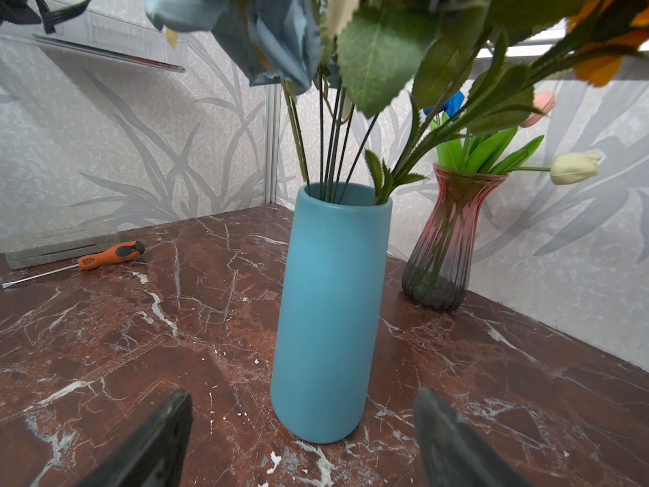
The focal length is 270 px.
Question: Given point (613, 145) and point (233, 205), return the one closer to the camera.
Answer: In this photo, of point (613, 145) and point (233, 205), the one closer to the camera is point (613, 145).

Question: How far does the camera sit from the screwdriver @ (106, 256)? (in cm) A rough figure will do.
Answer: The z-distance from the camera to the screwdriver @ (106, 256) is 45cm.

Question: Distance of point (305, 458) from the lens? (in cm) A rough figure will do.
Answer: Seen from the camera, point (305, 458) lies at a depth of 25cm.

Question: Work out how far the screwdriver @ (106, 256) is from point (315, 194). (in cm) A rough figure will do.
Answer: The Euclidean distance from the screwdriver @ (106, 256) to point (315, 194) measures 44cm.

